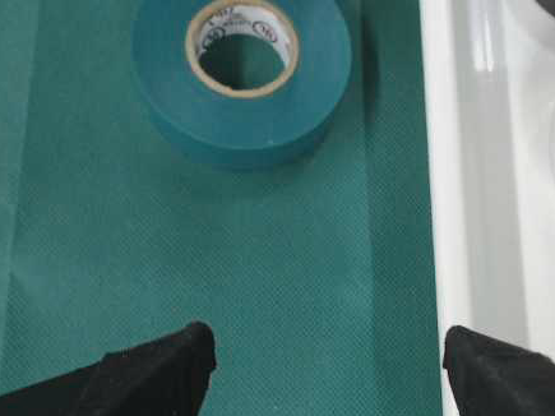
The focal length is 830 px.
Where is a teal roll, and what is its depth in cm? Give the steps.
Location: (163, 64)
Endpoints: (140, 84), (347, 84)
Size in the image = 347 - 140 = 207 px
Actual size ~ 6.7 cm
Distance = focal length * actual size / size in the image = 830 * 6.7 / 207 = 26.9 cm
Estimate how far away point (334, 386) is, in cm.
27.0
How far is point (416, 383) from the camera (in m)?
0.274
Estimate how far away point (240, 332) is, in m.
0.270
